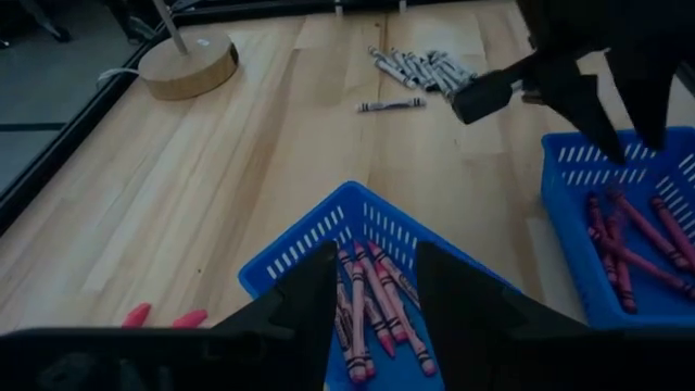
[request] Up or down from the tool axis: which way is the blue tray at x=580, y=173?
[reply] down
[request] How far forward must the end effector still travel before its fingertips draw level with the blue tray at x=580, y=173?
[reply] 19.1 centimetres
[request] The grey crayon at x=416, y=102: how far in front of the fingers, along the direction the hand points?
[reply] 33.5 centimetres
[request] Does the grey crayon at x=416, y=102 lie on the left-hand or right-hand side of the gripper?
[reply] right
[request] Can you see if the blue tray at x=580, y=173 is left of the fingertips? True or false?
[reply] false
